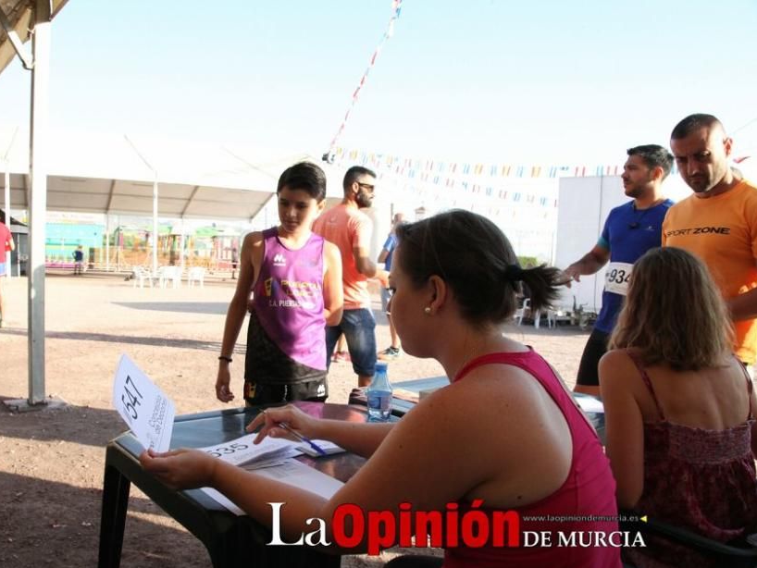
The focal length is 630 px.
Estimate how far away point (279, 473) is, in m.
1.487
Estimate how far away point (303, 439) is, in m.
1.749
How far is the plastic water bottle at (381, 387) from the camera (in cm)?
215.8
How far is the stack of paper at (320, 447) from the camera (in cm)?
173.5
